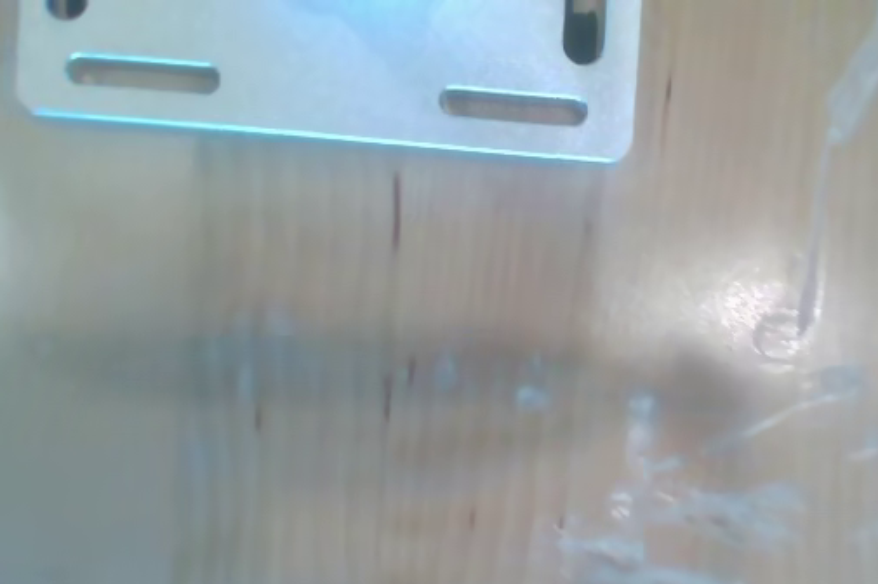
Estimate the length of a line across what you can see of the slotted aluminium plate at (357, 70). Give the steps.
Real span ≈ 12.9 cm
Edges: (18, 80), (635, 80)
Apparent span = 635 - 18 = 617 px
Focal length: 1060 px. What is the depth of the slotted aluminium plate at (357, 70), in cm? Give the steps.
Distance = focal length × real span / apparent span = 1060 × 12.9 / 617 = 22.2 cm
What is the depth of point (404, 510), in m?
0.236
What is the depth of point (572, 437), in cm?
23.8
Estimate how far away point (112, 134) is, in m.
0.226
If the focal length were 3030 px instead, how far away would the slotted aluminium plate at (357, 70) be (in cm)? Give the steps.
Distance = focal length × real span / apparent span = 3030 × 12.9 / 617 = 63.4 cm
